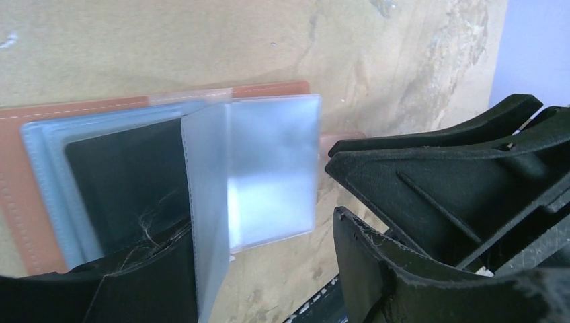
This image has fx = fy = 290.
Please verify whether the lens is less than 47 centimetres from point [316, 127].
yes
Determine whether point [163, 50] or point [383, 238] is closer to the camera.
point [383, 238]
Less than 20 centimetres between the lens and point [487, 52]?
no
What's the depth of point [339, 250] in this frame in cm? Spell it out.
thirteen centimetres
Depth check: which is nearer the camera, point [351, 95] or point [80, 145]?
point [80, 145]
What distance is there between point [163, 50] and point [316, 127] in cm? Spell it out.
eleven centimetres
